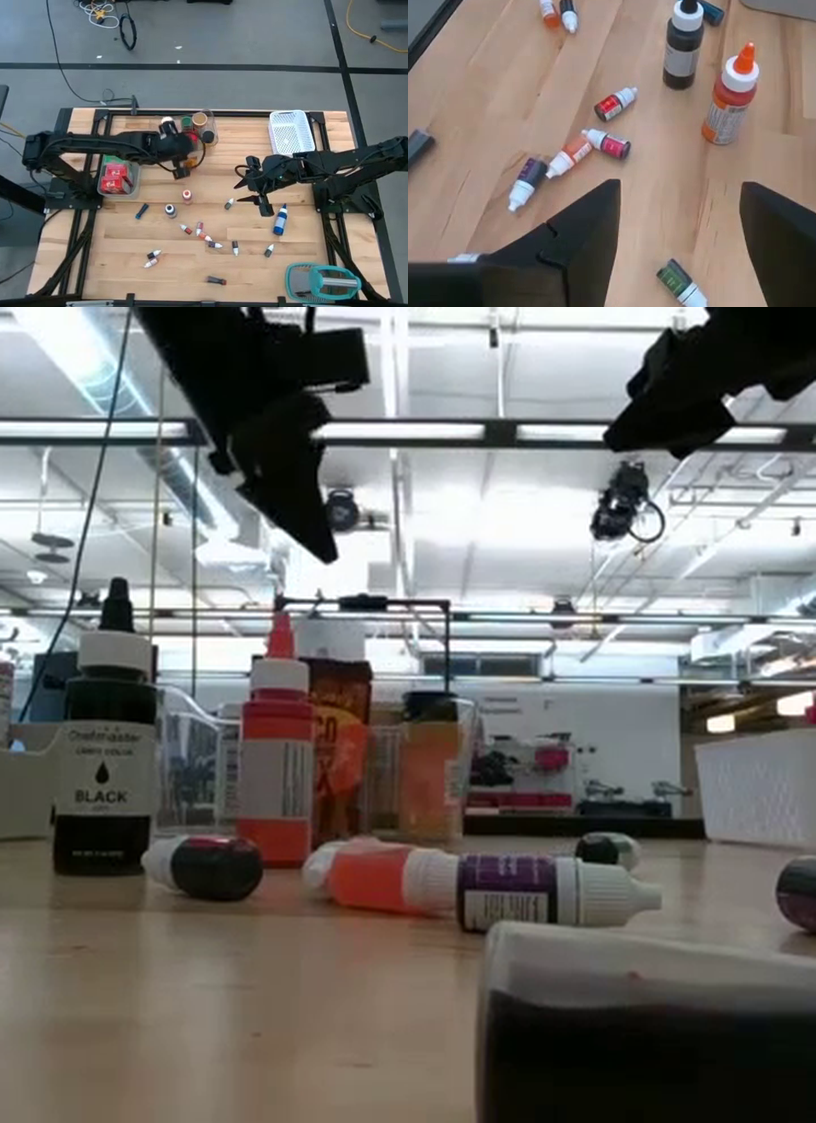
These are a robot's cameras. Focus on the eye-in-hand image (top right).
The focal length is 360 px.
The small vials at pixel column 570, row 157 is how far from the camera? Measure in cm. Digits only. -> 32
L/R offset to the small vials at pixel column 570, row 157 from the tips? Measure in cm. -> 9 left
